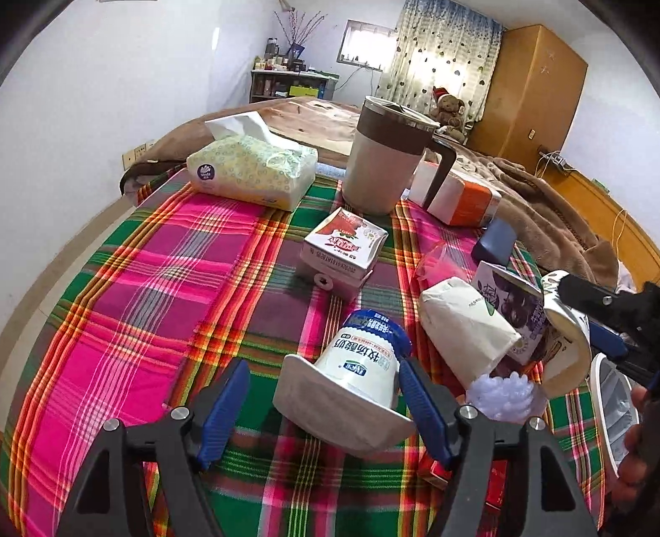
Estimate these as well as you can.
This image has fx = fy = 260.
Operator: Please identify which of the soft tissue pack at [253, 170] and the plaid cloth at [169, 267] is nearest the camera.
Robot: The plaid cloth
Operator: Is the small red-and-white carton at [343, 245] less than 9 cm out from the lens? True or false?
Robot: False
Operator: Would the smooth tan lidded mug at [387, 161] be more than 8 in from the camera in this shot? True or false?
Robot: True
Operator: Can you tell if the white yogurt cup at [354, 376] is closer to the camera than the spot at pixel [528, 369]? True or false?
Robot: True
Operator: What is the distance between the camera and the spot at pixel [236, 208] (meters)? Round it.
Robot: 0.26 m
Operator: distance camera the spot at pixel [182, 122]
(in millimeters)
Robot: 1240 mm
